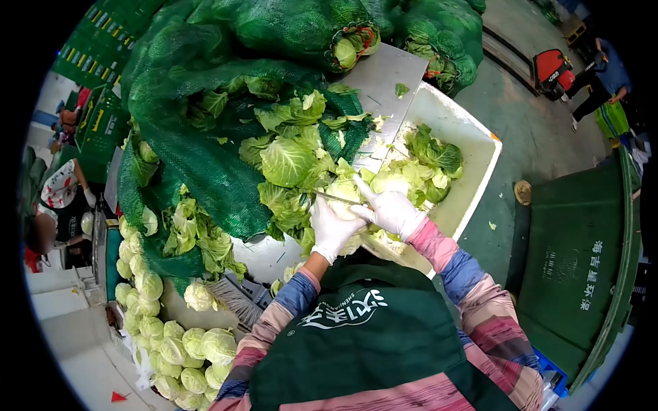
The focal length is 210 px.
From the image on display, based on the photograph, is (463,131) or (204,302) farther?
(463,131)

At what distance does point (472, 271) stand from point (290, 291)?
1.061 feet

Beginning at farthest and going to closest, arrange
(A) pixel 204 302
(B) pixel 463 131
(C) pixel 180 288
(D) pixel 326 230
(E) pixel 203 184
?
1. (B) pixel 463 131
2. (C) pixel 180 288
3. (A) pixel 204 302
4. (E) pixel 203 184
5. (D) pixel 326 230

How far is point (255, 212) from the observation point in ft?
1.785

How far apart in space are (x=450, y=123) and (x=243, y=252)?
952 millimetres

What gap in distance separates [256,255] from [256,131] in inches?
14.94

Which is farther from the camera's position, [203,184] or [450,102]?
[450,102]

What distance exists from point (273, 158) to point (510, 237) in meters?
1.759

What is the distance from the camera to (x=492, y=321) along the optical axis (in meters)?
0.209

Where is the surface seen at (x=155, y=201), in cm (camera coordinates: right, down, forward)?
(-74.4, -3.3, 61.9)

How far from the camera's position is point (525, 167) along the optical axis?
127.0 cm

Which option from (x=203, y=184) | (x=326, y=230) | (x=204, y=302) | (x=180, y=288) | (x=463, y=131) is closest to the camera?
(x=326, y=230)

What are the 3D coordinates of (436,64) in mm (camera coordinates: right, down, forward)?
(378, -551, 595)

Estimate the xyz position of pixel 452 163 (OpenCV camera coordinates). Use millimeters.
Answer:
(579, -228, 929)

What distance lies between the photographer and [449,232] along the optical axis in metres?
0.688

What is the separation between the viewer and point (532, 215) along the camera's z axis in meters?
0.980

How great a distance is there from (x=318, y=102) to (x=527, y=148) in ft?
6.358

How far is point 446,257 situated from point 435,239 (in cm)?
3.9

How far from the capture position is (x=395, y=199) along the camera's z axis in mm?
382

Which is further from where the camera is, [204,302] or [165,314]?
[165,314]

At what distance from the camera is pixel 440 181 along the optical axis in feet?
2.943

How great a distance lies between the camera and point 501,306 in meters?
0.230

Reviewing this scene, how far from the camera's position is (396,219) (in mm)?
377
